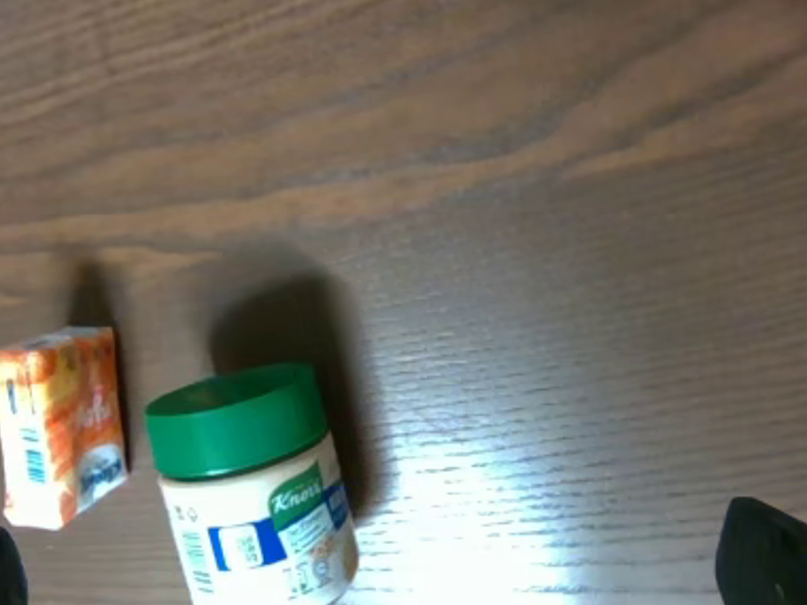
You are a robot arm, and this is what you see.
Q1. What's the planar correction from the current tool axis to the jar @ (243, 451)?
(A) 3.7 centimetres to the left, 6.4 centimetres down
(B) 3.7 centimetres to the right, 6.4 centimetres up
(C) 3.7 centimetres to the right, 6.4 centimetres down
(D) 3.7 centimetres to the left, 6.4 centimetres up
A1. A

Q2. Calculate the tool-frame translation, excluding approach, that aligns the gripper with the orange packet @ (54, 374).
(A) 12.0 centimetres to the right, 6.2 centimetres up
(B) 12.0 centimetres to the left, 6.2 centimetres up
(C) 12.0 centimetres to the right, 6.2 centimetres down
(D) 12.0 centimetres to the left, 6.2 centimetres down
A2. D

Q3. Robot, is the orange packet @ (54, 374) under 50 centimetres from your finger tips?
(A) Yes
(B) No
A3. A

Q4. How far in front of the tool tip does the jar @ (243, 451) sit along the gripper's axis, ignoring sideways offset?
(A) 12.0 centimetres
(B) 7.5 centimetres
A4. A

